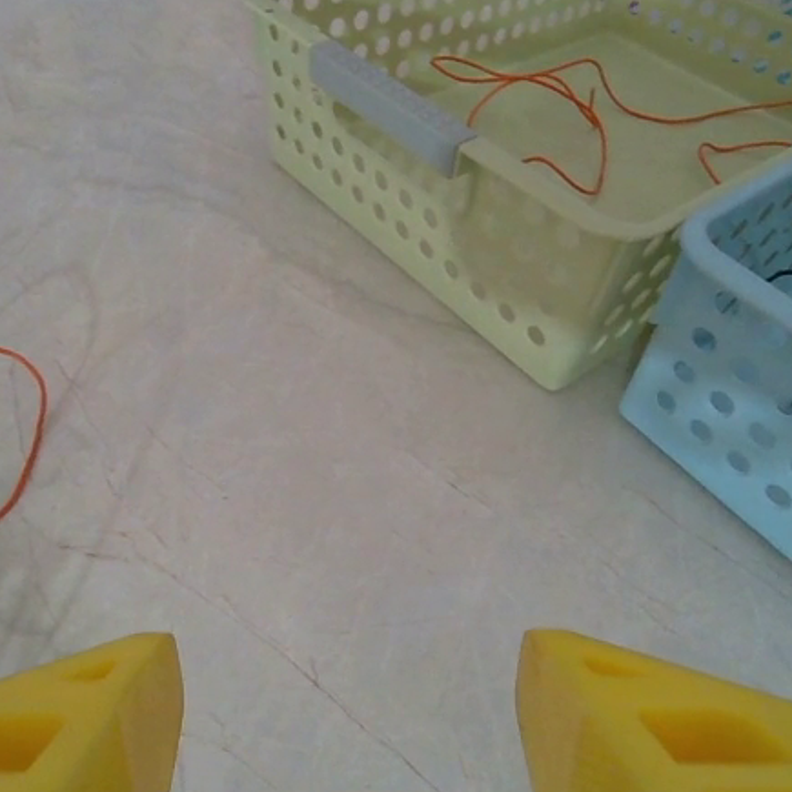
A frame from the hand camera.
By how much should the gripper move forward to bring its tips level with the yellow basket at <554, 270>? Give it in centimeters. Approximately 15.7 centimeters.
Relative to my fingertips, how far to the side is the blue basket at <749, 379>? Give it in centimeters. Right: 11.7 centimeters.
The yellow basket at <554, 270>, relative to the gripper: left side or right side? Right.
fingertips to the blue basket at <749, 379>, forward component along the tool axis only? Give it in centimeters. Approximately 11.9 centimeters.
